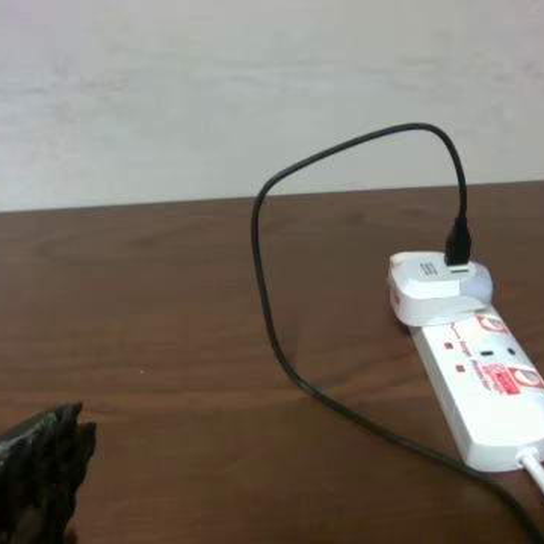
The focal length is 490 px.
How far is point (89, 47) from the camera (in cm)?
51.5
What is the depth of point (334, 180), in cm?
61.7
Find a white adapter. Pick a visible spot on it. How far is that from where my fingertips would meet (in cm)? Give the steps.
Where the fingertips would meet: at (316, 449), depth ≈ 9.5 cm
White adapter: at (440, 293), depth ≈ 33.5 cm
Ahead = object depth - fingertip depth = 33.5 - 9.5 = 24.0 cm
Right of the fingertips ≈ 8.4 cm
Down from the fingertips ≈ -1.8 cm
Distance = √(ahead² + right² + down²) = √(24.0² + 8.4² + (-1.8)²) = 25.5 cm
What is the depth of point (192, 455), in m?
0.286
